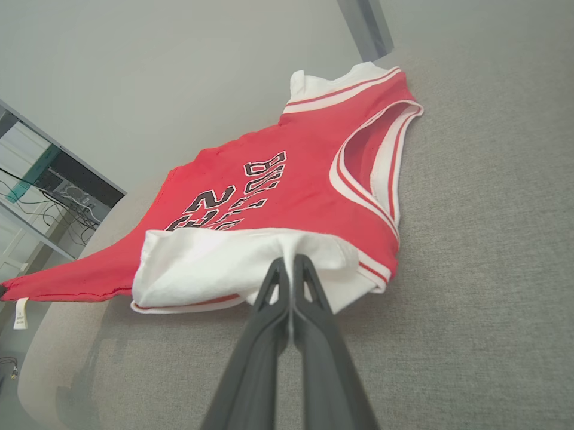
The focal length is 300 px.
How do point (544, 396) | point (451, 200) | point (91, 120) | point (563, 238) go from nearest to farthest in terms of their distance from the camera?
1. point (544, 396)
2. point (563, 238)
3. point (451, 200)
4. point (91, 120)

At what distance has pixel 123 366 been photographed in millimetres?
321

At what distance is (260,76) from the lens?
2.452 ft

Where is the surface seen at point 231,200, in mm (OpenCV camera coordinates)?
(-66, -17, 348)

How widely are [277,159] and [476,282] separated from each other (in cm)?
24.3

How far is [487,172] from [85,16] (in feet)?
2.938

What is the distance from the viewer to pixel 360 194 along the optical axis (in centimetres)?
22.6

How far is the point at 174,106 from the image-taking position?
0.842 meters

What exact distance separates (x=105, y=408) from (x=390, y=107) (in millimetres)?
434

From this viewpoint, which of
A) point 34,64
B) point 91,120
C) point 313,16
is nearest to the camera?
point 313,16

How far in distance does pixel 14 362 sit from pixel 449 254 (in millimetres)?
2139

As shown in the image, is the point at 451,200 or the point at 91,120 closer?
the point at 451,200

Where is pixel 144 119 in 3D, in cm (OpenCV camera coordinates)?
(-42.1, -28.3, 88.5)

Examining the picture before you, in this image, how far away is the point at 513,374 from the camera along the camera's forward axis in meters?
0.135

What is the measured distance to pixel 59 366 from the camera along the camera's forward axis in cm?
40.6

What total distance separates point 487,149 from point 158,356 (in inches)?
13.94

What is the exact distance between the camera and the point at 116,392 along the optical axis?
30.1 cm

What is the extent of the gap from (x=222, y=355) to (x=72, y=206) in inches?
70.38

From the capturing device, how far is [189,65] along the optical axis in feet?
2.471

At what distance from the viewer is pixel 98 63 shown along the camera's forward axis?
2.548ft

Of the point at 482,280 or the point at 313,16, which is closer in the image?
the point at 482,280

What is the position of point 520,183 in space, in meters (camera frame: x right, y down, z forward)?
(0.152, -0.021, 0.190)

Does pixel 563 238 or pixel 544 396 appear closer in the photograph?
pixel 544 396
